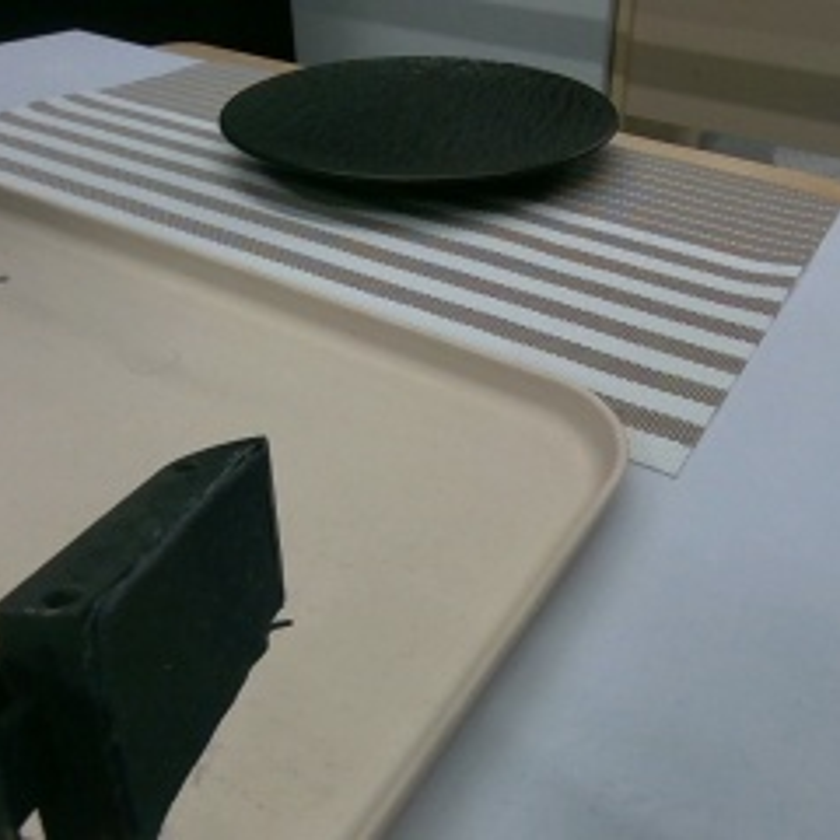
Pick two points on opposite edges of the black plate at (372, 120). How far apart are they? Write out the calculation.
Actual size ≈ 20.2 cm
Opposite edges: (222, 120), (617, 120)
Size in pixels = 617 − 222 = 395 px
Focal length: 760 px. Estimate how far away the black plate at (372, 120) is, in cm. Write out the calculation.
Distance from the camera = focal length × actual size / size in pixels = 760 × 20.2 / 395 = 38.9 cm
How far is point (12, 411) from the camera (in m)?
0.224
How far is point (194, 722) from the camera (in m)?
0.073
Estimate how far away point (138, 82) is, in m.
0.502
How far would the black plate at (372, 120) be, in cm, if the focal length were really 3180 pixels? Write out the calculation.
Distance from the camera = focal length × actual size / size in pixels = 3180 × 20.2 / 395 = 162.6 cm
